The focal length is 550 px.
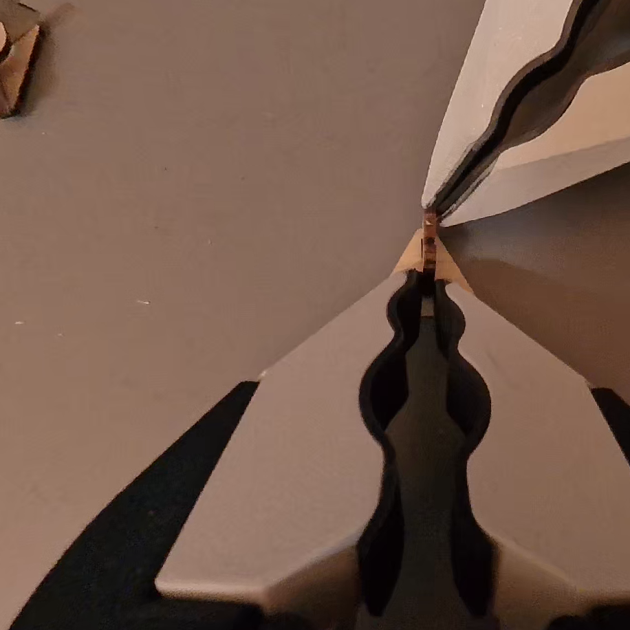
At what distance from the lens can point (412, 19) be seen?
0.181m

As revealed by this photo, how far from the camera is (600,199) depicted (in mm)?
164

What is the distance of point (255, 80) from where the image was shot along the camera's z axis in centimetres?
17.4

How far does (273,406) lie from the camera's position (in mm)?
94

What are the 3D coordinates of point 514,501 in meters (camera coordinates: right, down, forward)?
(0.027, 0.025, 0.070)

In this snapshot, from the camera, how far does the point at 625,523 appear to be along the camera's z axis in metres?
0.064

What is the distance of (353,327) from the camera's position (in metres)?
0.111

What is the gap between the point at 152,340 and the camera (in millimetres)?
152

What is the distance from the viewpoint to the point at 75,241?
16.0cm

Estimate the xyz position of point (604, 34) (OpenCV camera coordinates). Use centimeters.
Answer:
(9.9, -9.6, 17.6)

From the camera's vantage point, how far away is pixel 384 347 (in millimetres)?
104

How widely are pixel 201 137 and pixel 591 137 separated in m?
0.106

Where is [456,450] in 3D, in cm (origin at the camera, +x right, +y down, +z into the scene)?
(3.9, 3.7, 14.3)
